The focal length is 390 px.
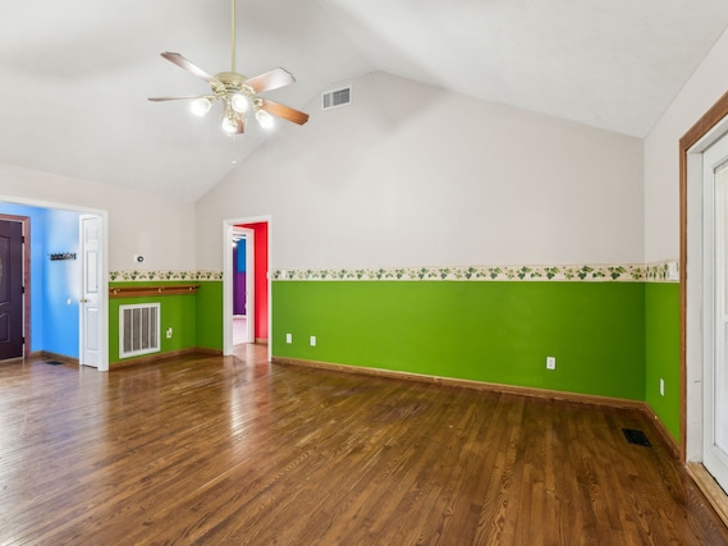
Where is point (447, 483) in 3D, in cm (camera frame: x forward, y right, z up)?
(229, 49, -125)

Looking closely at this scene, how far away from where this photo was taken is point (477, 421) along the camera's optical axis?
326 centimetres

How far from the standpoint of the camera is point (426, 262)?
444 cm

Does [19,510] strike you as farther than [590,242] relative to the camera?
No

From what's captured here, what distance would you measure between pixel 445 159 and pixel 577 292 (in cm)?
195

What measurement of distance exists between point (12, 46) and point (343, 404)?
4.05m

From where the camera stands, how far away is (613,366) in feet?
11.9

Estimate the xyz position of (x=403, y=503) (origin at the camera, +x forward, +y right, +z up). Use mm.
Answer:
(2095, 215, -1252)

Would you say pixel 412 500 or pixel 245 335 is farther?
pixel 245 335

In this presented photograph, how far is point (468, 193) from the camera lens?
13.8 feet

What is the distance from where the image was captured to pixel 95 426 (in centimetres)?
315

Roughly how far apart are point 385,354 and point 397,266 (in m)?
1.09

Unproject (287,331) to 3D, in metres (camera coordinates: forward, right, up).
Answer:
(5.39, -1.08, -0.83)

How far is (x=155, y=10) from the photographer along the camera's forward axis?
318 centimetres

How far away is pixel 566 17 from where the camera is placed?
225 centimetres

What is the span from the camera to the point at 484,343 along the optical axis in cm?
413

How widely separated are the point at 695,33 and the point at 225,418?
4.04 m

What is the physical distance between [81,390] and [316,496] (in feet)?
11.4

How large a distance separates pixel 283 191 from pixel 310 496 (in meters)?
4.10

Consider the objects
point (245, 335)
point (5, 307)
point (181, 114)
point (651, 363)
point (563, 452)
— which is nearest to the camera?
point (563, 452)

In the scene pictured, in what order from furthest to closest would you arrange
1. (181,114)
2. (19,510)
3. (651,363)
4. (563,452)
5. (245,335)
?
(245,335), (181,114), (651,363), (563,452), (19,510)

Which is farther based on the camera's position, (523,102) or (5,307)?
(5,307)

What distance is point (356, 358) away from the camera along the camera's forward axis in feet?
16.1
